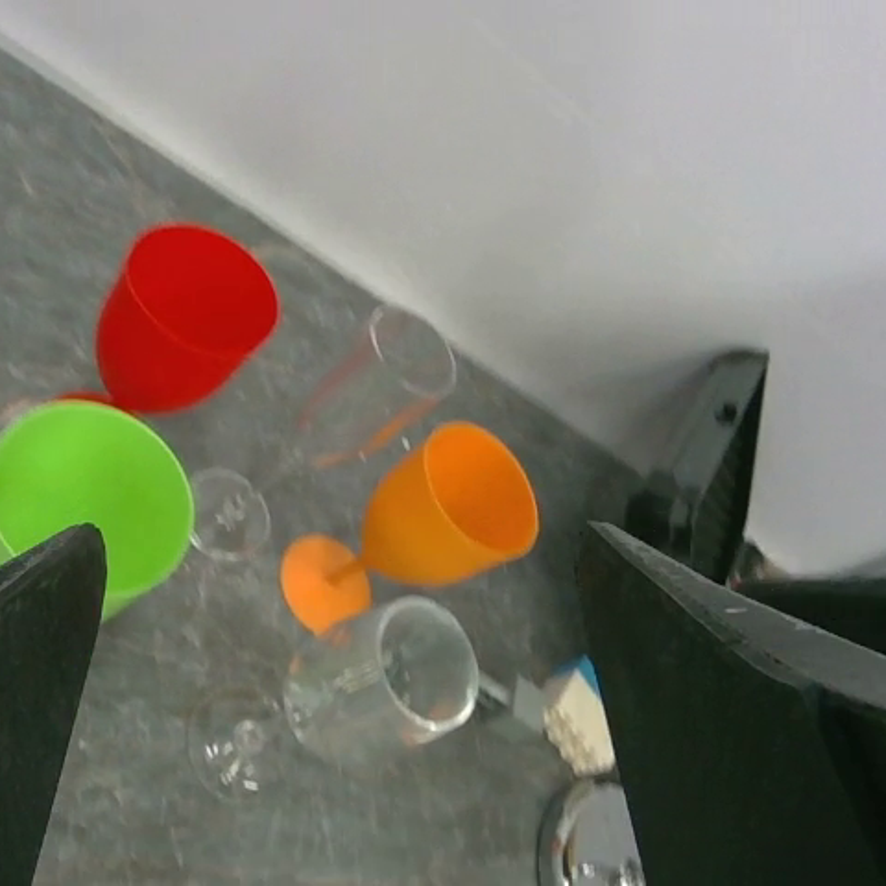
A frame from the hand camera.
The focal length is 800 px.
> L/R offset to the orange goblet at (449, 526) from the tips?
5.3cm right.
